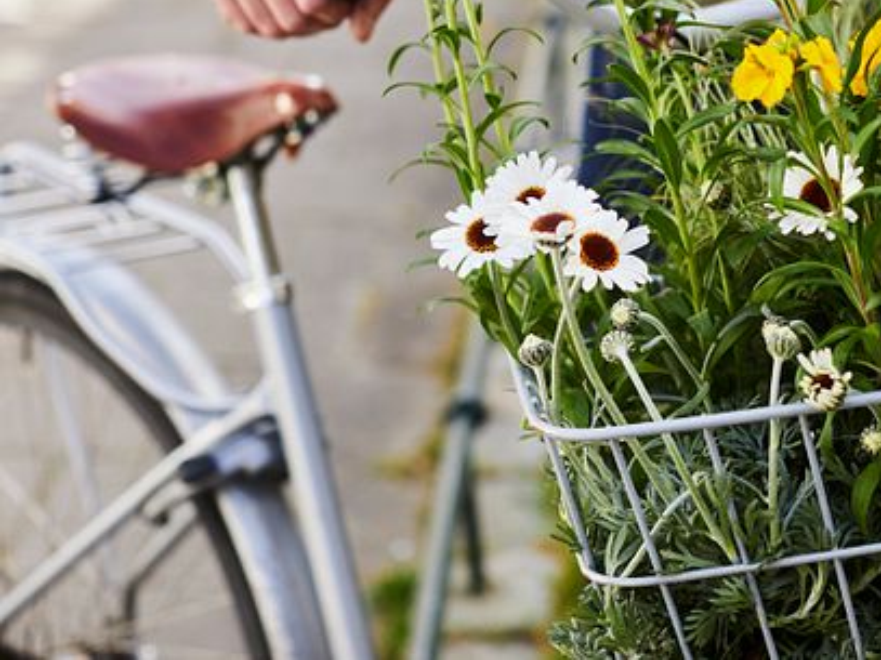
* **the brown leather saddle near (185, 109) observed depth (centimetres):** 202
